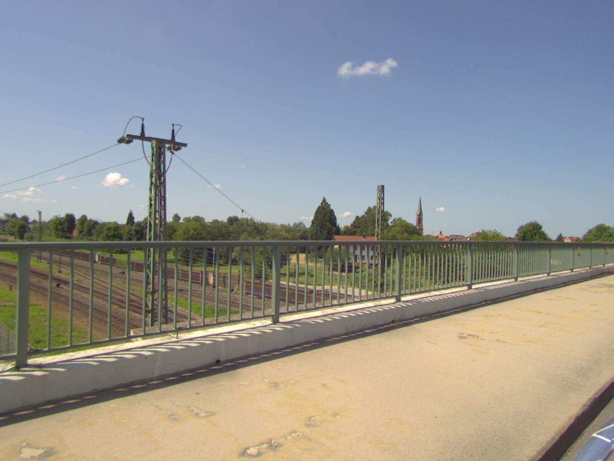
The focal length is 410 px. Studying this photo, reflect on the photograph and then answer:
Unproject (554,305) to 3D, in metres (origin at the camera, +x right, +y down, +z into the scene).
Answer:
(4.56, 1.33, 7.95)

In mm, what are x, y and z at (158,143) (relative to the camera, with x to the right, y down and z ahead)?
(-5875, -3297, 15738)

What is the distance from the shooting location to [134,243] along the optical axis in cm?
344

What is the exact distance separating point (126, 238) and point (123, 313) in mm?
44063

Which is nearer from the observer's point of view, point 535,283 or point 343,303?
point 535,283

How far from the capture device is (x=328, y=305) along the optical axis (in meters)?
51.4

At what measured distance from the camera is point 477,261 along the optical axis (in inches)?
326

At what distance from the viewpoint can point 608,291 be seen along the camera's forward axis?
33.4 ft

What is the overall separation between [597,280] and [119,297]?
170 ft

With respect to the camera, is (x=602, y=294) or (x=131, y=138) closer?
(x=602, y=294)

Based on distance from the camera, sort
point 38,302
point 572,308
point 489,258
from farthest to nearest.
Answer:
point 38,302
point 489,258
point 572,308

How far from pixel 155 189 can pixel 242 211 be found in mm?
4813

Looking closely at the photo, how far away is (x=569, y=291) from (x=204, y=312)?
39.0m

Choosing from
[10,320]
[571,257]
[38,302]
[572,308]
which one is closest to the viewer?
[572,308]

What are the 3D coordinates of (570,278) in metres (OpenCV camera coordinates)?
(7.40, 1.31, 12.20)

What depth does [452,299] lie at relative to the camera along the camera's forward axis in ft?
23.5

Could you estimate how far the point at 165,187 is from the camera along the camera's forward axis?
16.0 m

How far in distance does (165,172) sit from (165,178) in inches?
8.1

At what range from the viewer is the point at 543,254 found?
1120cm

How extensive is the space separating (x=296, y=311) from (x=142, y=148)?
35.4 m

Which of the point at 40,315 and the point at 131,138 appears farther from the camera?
the point at 40,315

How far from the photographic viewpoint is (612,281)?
41.3 ft

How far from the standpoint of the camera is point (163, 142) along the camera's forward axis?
15.9 m
